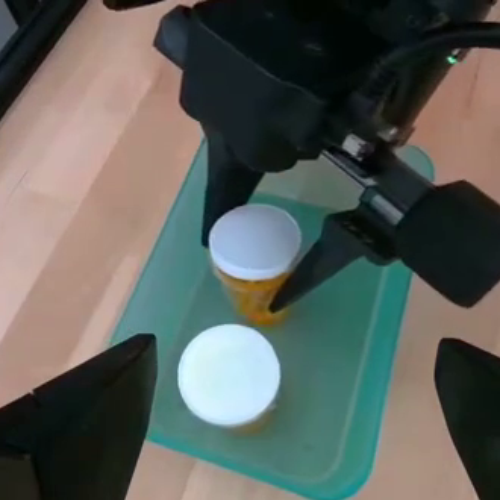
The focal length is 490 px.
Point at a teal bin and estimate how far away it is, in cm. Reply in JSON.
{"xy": [311, 453], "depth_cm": 26.4}
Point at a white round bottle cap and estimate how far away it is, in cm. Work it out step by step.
Position in the image: (229, 362)
Edge pixels: (228, 325), (228, 426)
Span in the image = 426 - 325 = 101 px
Actual span: about 4.5 cm
Distance = focal length * actual span / span in the image = 490 * 4.5 / 101 = 21.8 cm
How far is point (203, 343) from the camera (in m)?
0.222
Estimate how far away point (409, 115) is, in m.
0.187
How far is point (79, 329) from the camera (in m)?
0.302
